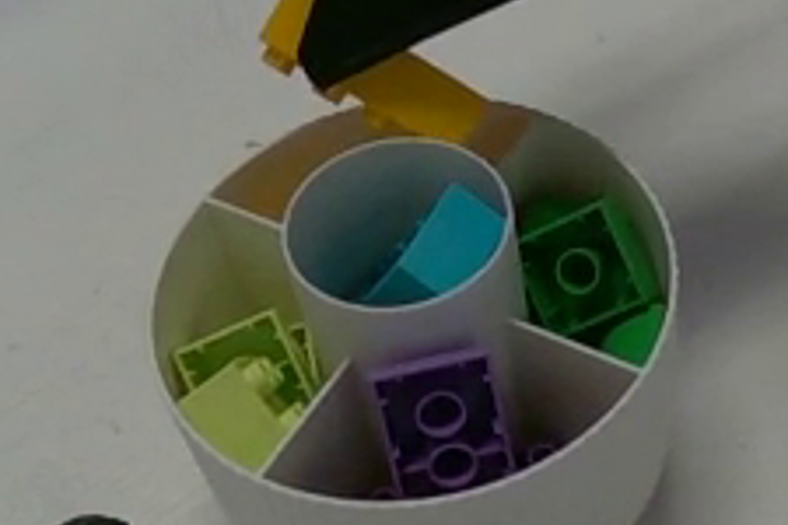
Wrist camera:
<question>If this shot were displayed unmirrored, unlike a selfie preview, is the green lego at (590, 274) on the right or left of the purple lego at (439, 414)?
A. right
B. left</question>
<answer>A.</answer>
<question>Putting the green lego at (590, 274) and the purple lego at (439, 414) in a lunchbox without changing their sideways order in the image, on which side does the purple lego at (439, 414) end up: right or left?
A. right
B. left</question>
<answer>B.</answer>
